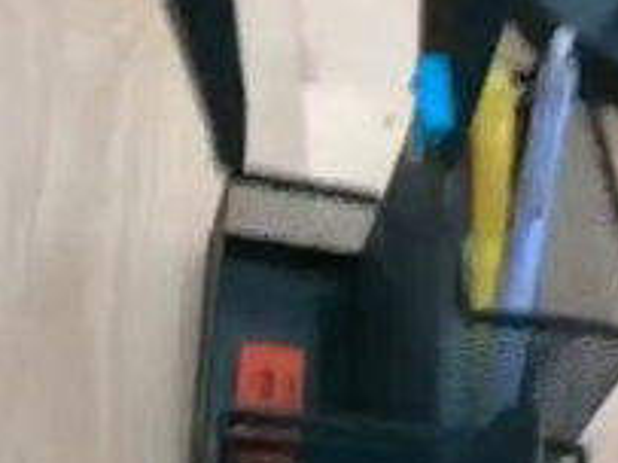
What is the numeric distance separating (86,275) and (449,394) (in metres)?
0.139

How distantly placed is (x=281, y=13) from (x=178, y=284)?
6.53 inches

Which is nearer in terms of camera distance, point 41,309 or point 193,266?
point 41,309

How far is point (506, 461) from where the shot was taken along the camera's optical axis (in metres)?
0.086

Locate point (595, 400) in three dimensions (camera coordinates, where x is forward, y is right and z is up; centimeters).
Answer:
(25.2, 7.6, -4.5)

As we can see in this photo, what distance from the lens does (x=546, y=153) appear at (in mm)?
283

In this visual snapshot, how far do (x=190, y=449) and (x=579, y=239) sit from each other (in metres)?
0.130

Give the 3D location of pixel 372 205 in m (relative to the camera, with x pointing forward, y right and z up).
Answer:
(0.342, 0.023, 0.009)

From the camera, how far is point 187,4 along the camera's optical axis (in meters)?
0.190

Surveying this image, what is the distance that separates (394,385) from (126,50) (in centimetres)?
19.7

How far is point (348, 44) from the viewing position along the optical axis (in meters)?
0.454

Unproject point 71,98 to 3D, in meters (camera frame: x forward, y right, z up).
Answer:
(0.390, -0.083, 0.048)

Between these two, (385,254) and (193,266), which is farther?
(193,266)

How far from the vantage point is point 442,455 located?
262 mm

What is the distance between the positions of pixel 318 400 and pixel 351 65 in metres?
0.179

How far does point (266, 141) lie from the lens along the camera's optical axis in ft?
1.307

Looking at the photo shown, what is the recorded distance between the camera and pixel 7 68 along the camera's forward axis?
1.288 feet

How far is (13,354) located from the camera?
312 mm

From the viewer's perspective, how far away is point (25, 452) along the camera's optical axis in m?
0.292

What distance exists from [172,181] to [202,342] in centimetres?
7.7
